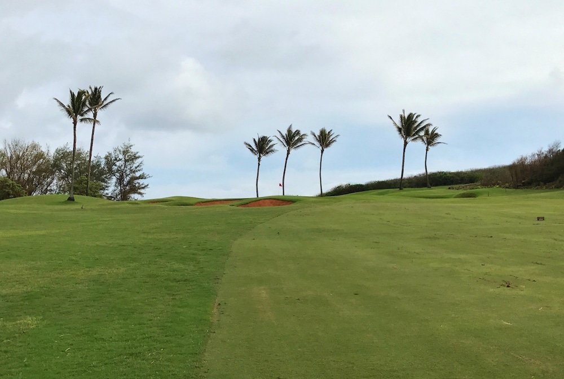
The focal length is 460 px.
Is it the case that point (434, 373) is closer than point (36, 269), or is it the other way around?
point (434, 373)

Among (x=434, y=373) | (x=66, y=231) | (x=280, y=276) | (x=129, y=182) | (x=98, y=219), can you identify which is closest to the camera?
(x=434, y=373)

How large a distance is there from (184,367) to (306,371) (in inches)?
48.4

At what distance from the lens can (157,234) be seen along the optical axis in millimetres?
14047

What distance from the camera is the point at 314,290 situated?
7.46 m

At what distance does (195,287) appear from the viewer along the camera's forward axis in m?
7.64

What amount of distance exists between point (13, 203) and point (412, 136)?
38027mm

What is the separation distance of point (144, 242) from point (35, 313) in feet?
19.3

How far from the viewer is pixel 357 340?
5.20m

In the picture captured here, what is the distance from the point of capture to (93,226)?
16.4 meters

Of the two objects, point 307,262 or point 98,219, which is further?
point 98,219

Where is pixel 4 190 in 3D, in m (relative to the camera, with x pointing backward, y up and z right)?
(-49.84, -0.06, -30.39)

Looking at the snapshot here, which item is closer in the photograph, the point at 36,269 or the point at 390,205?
the point at 36,269

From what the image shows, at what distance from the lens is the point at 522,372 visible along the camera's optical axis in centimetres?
441

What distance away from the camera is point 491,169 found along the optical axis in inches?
2103

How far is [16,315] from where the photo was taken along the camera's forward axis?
253 inches

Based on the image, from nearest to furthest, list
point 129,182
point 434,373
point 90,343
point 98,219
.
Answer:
point 434,373, point 90,343, point 98,219, point 129,182

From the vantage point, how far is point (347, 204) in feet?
72.4

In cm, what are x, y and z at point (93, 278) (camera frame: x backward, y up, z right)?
(-842, -164, -349)

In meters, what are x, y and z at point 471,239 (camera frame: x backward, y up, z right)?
(-11.95, -1.32, 4.96)

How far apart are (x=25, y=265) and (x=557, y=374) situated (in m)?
9.62

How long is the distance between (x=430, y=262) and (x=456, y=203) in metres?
14.4

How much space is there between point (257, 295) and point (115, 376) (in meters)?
2.99
